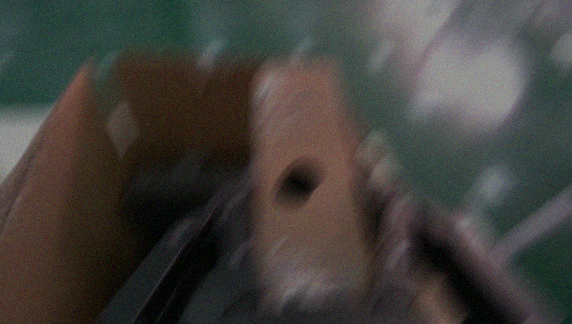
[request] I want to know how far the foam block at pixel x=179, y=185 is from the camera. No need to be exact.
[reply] 42 centimeters.
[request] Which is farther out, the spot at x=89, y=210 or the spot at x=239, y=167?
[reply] The spot at x=239, y=167.
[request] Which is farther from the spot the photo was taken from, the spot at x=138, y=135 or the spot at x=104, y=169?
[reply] The spot at x=138, y=135.
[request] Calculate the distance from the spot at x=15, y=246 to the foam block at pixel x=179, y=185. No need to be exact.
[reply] 21 centimeters.
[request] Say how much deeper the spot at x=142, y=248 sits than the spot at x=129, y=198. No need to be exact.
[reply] 8 centimeters.
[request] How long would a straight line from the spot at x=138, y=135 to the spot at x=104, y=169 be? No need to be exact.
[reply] 9 centimeters.
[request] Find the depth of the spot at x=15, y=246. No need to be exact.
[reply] 23 centimeters.
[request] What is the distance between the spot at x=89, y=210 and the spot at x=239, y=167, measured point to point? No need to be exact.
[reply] 24 centimeters.
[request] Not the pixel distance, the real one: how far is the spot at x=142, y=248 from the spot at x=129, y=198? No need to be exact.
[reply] 12 centimeters.
